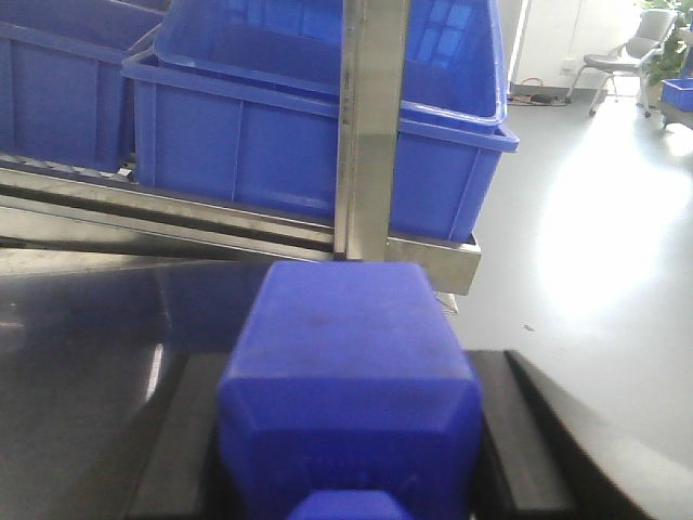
Is the point at 418,382 located more distant from the camera compared to the point at 152,281? Write 1 for yes and 0 for no. 0
Is the gap between the camera and the blue bin at 326,130 smaller than 37 inches? Write 1 for yes and 0 for no. 1
Please identify which of the point at 656,212 and the point at 190,416 is nearest the camera. The point at 190,416.
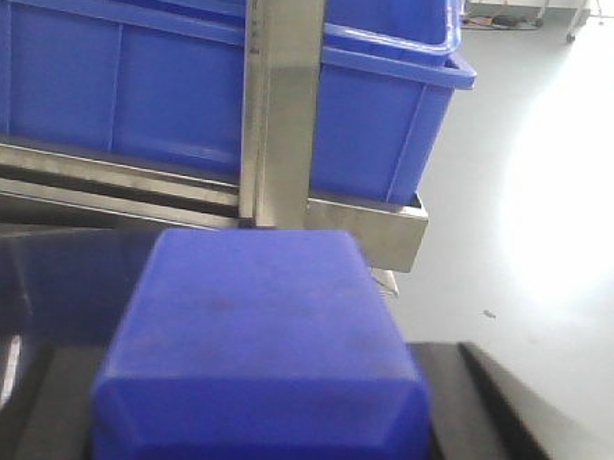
Is the point at 165,326 located more distant from the camera compared to the point at 487,270? Write 1 for yes and 0 for no. 0
Is the gap between the camera and the point at 607,287 smaller than 140 inches? Write 1 for yes and 0 for no. 1
Please identify which of the point at 484,319 and the point at 544,435 is nearest the camera. The point at 544,435.
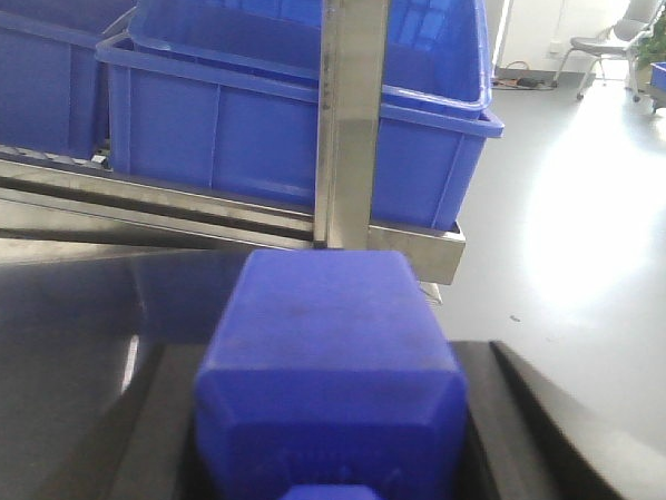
Is the open blue plastic bin at 228,137 located more distant from the camera compared to the vertical steel shelf post at 350,115? Write 1 for yes and 0 for no. 1
Is the gap between the camera and the point at 548,257 smaller than 40 inches? Write 1 for yes and 0 for no. 0
Please identify which of the blue chamfered plastic block at 333,350 and the point at 593,334 is nearest the camera. The blue chamfered plastic block at 333,350.
